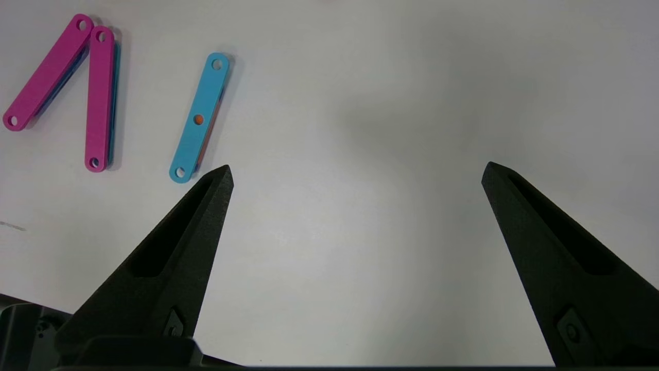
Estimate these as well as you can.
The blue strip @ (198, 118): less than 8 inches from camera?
nope
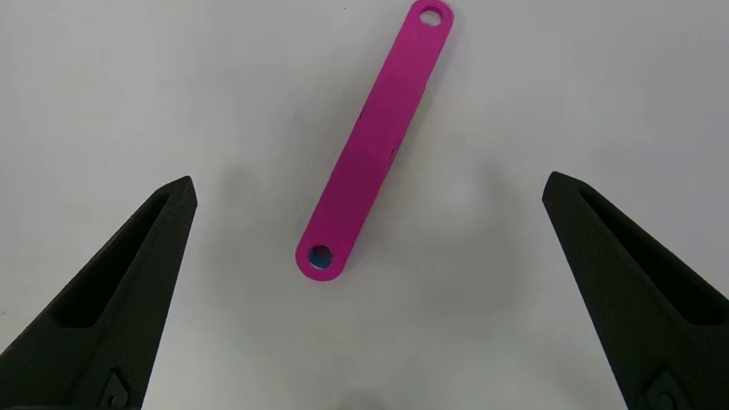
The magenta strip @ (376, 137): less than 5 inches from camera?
nope
